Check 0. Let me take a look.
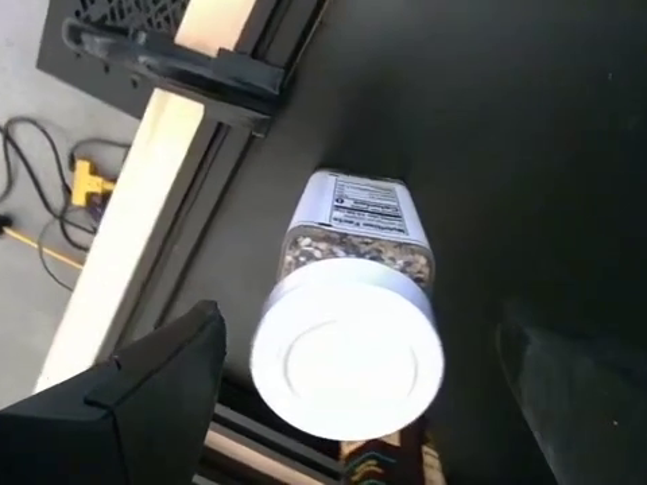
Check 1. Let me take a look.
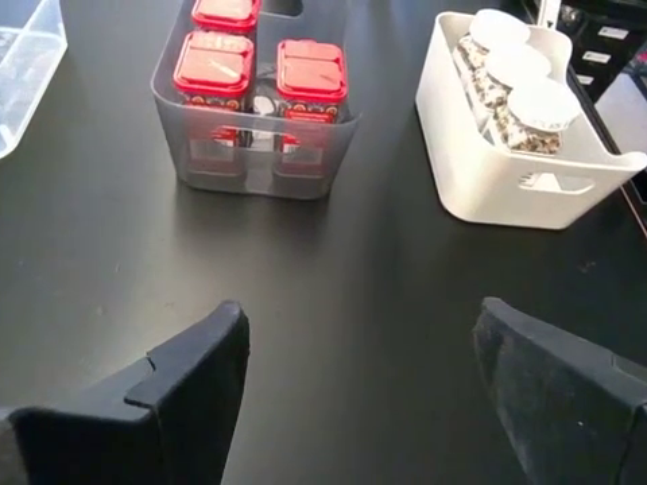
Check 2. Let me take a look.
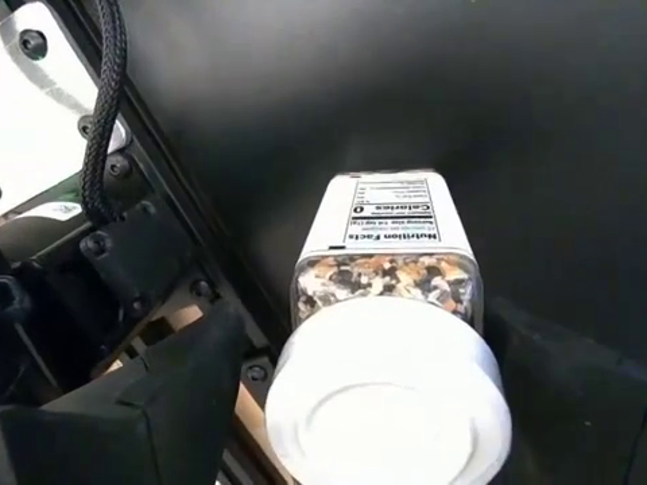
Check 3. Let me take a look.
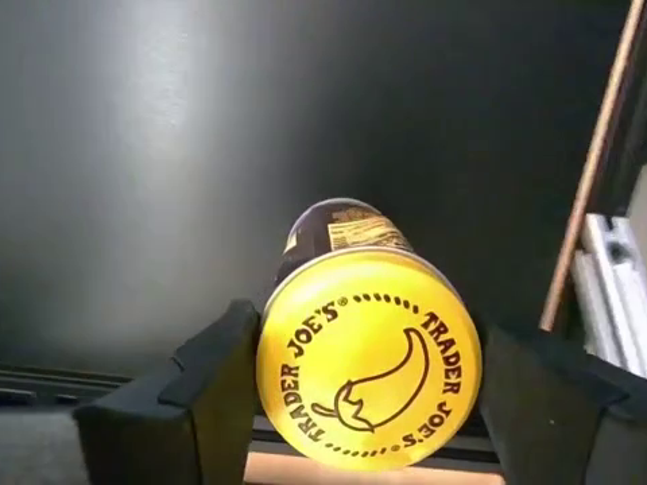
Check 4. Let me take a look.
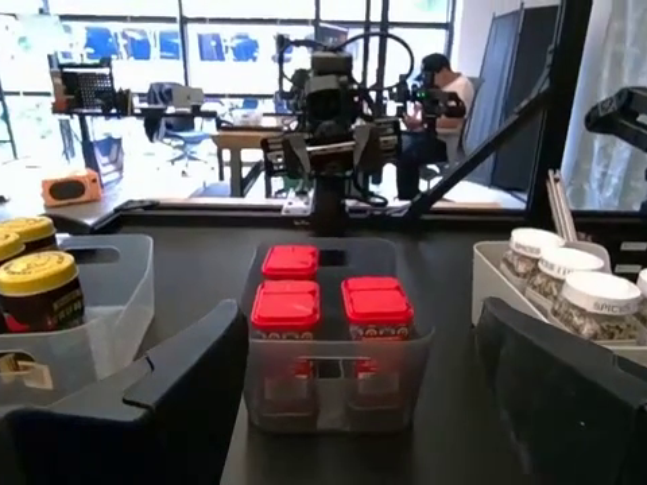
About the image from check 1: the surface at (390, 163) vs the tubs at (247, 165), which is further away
surface at (390, 163)
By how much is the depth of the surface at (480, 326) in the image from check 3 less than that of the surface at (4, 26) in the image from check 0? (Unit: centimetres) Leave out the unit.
91.3
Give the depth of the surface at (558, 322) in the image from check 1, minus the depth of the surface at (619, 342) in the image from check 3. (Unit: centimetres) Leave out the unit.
12.8
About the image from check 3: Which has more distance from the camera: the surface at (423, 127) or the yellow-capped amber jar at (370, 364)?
surface at (423, 127)
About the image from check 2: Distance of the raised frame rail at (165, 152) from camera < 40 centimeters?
Yes.
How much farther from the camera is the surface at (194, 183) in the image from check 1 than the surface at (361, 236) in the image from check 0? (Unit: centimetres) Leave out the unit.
21.9
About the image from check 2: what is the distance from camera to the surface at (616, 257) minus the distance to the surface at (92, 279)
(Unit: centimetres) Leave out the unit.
3.9
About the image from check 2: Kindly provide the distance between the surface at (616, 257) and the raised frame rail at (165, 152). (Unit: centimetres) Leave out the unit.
18.5
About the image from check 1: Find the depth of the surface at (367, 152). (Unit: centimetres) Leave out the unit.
40.0
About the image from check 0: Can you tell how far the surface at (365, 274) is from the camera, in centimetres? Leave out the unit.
9.3
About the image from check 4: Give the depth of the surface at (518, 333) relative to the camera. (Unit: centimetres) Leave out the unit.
8.5
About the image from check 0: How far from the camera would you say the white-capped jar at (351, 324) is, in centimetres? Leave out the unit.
9.1
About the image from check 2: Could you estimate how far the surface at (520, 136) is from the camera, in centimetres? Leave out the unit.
15.7
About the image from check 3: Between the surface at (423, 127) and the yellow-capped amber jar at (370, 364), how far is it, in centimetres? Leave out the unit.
13.1
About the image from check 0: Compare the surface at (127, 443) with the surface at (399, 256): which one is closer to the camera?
surface at (127, 443)
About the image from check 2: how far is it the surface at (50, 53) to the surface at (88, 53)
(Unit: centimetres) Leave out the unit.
1.2
